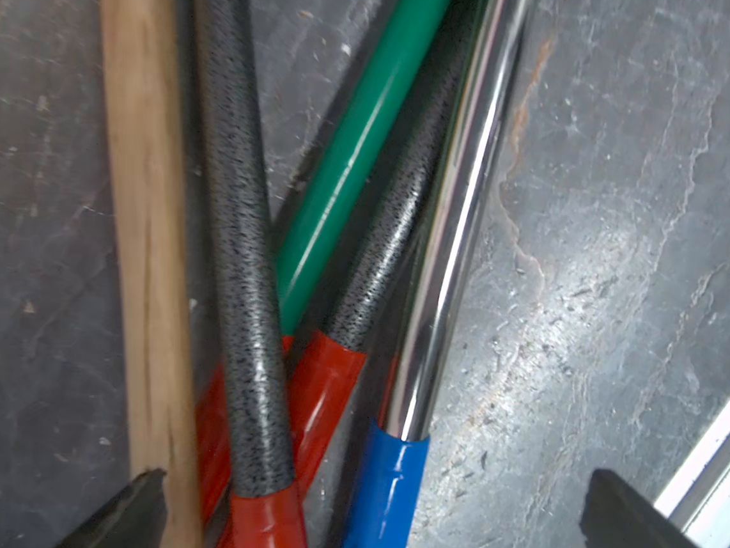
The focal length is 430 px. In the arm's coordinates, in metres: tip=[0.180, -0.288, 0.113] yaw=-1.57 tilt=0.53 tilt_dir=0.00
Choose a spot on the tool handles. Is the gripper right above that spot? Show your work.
Tool handles: pixel (352, 167)
Going straight down, the gripper lands at: (370, 394)
Gap right in the image ≈ -0.007 m
Gap up in the image ≈ 0.093 m
Image right, in the arm's axes = (cos(yaw), sin(yaw)) = (cos(-1.57), sin(-1.57)) = (0.001, -1.000)
Image up, in the arm's axes = (-sin(yaw), cos(yaw)) = (1.000, 0.001)
Move = gap right × image right + gap up × image up = -0.007 × (0.001, -1.000) + 0.093 × (1.000, 0.001) = (0.093, 0.007) m
Goal = tip + move = (0.180, -0.288) + (0.093, 0.007) = (0.273, -0.281) m
Distance to move = √(0.093² + 0.007²) = 0.093 m
Lined up (within 0.02 m)? 0.093 ≥ 0.02, so no
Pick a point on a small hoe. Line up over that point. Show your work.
Small hoe: pixel (143, 155)
Going straight down, the gripper lands at: (370, 394)
Gap right in the image ≈ -0.088 m
Gap up in the image ≈ 0.094 m
Image right, in the arm's axes = (cos(yaw), sin(yaw)) = (cos(-1.57), sin(-1.57)) = (0.001, -1.000)
Image up, in the arm's axes = (-sin(yaw), cos(yaw)) = (1.000, 0.001)
Move = gap right × image right + gap up × image up = -0.088 × (0.001, -1.000) + 0.094 × (1.000, 0.001) = (0.094, 0.088) m
Goal = tip + move = (0.180, -0.288) + (0.094, 0.088) = (0.274, -0.200) m
Distance to move = √(0.094² + 0.088²) = 0.129 m
Lined up to begin with (within 0.02 m)? 0.129 ≥ 0.02, so no
